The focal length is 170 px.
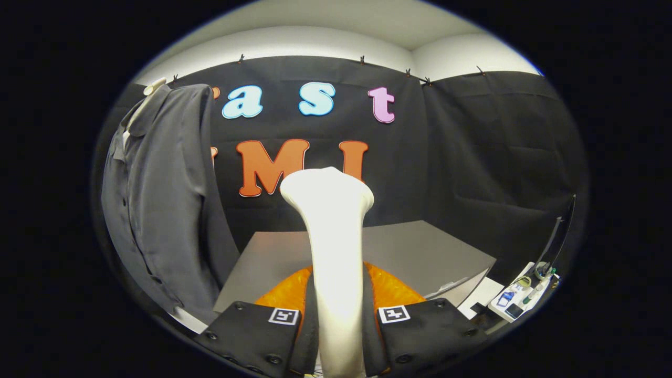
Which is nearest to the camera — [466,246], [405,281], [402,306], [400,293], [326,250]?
[402,306]

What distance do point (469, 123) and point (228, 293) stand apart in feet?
4.72

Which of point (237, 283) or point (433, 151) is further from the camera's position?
point (433, 151)

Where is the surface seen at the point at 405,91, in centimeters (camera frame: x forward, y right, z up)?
(101.2, 49.2, 91.2)

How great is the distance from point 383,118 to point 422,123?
36.5 cm

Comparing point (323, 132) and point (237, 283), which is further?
point (323, 132)

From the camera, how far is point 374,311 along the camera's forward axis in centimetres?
7.1

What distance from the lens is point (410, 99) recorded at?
1.04 m

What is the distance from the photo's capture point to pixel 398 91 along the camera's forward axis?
99.4 centimetres

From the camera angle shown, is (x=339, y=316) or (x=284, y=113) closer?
(x=339, y=316)

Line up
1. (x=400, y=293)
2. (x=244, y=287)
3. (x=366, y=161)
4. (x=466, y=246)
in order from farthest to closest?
1. (x=366, y=161)
2. (x=466, y=246)
3. (x=244, y=287)
4. (x=400, y=293)

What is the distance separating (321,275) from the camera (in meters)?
0.10

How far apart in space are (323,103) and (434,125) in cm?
85.8

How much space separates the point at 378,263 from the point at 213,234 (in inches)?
12.98

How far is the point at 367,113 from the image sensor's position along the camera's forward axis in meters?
0.96

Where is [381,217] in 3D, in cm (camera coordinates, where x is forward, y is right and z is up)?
(116.7, 28.5, -16.9)

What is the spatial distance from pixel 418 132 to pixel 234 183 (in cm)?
128.6

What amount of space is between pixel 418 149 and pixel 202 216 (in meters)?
1.29

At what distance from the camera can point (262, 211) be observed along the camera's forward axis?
91.5 cm

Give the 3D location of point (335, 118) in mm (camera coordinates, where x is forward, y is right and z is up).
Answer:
(915, -31, 522)

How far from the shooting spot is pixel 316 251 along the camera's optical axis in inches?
4.63

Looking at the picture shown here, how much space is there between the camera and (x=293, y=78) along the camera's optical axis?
775 mm

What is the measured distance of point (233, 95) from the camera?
68.9 centimetres
